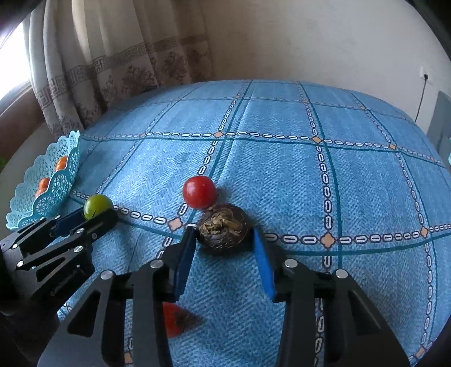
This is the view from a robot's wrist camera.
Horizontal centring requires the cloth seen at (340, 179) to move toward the left.
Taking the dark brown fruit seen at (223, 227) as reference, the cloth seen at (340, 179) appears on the right side in the photo.
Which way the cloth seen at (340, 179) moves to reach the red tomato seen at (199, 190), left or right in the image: left.
